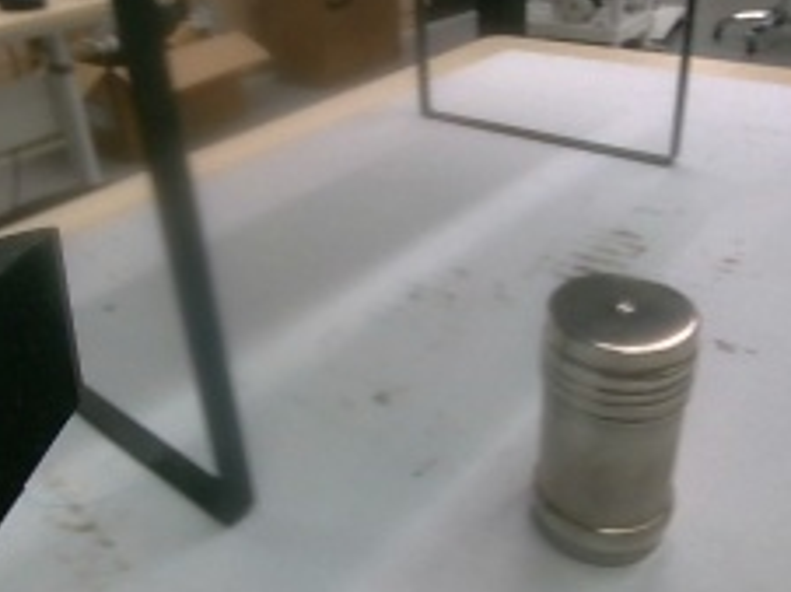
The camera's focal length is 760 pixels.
How wide is the metal canister, so I know how far to open the claw, in millimetres?
36
